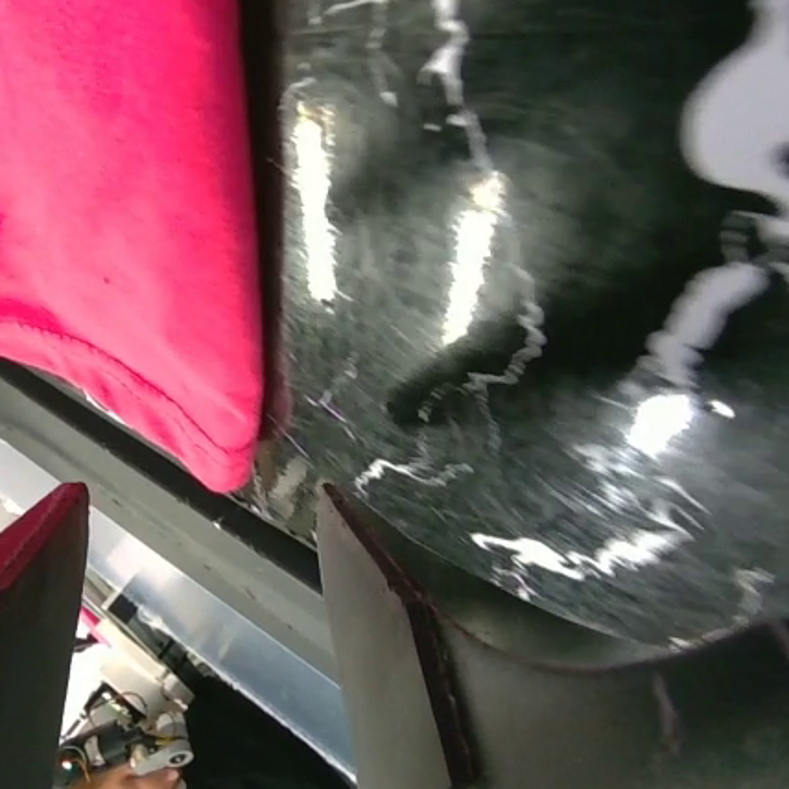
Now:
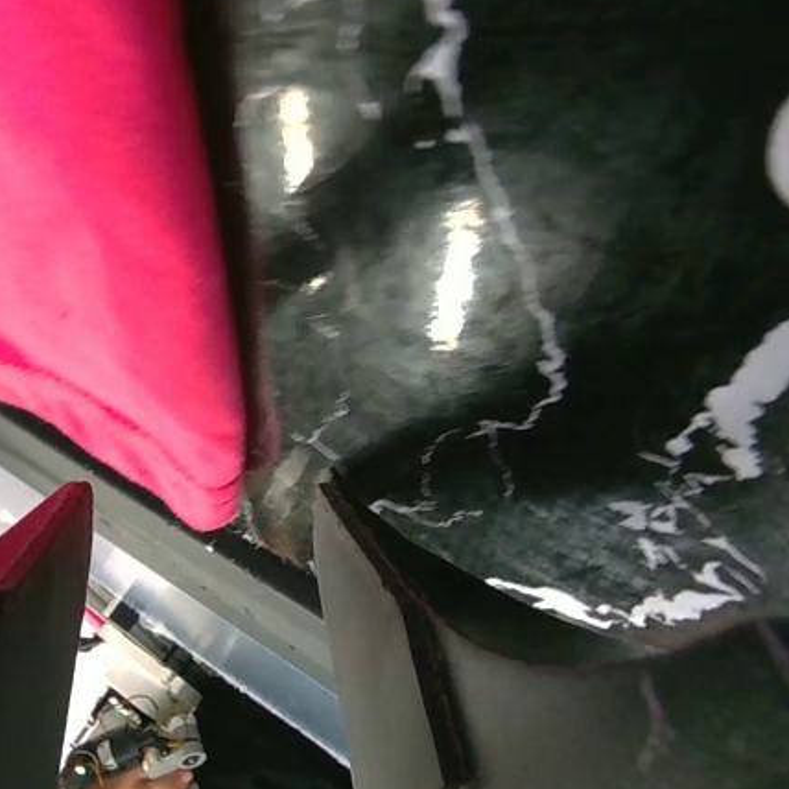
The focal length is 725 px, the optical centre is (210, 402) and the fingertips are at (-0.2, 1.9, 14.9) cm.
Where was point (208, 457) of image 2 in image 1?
[227, 419]
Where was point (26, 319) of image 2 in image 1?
[70, 286]
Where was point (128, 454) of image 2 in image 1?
[151, 418]
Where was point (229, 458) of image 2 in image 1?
[247, 419]
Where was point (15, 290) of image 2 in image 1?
[63, 257]
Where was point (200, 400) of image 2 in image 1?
[224, 362]
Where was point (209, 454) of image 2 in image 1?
[228, 416]
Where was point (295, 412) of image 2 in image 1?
[310, 373]
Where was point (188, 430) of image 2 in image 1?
[212, 392]
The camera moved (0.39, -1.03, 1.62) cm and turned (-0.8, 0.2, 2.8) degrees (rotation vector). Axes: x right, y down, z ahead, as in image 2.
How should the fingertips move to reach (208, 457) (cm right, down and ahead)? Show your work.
Match in image 1: (227, 419)
Lens distortion: small
With the camera's turn undone = (227, 419) rotated by (0.8, -0.2, -2.8) degrees = (225, 408)
Disparity in y = 408 - 457 = -49 px
Pixels from centre = 408 - 402 = 6 px
Depth = (focal length × move down - pixels from centre × move ahead) / disparity = (725 × (-1.03) - 6 × 1.62) / (-49) = (-746.75 - 9.72) / (-49) = -756.47 / (-49) = 15.4 cm
Right of the camera = (x - centre x) × depth / focal length = (208 - 210) × 15.4 / 725 = 0.0 cm
Down from the camera = (y - centre y) × depth / focal length = (457 - 402) × 15.4 / 725 = 1.2 cm
From the fingertips = (right, down, depth) - fingertips = (0.0, 1.2, 15.4) - (-0.2, 1.9, 14.9) = (0.2, -0.7, 0.5) cm
Would closing now pinch that exact spot? maybe
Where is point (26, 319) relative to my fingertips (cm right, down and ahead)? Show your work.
Match in image 1: (70, 286)
Lens distortion: small
With the camera's turn undone = (70, 286) rotated by (0.8, -0.2, -2.8) degrees = (61, 283)
Disparity in y = 283 - 319 = -36 px
Pixels from centre = 283 - 402 = -119 px
Depth = (focal length × move down - pixels from centre × move ahead) / disparity = (725 × (-1.03) - (-119) × 1.62) / (-36) = (-746.75 - (-192.78)) / (-36) = -553.97 / (-36) = 15.4 cm
Right of the camera = (x - centre x) × depth / focal length = (26 - 210) × 15.4 / 725 = -3.9 cm
Down from the camera = (y - centre y) × depth / focal length = (319 - 402) × 15.4 / 725 = -1.8 cm
From the fingertips = (right, down, depth) - fingertips = (-3.9, -1.8, 15.4) - (-0.2, 1.9, 14.9) = (-3.7, -3.7, 0.5) cm
Would closing now pinch that exact spot? no
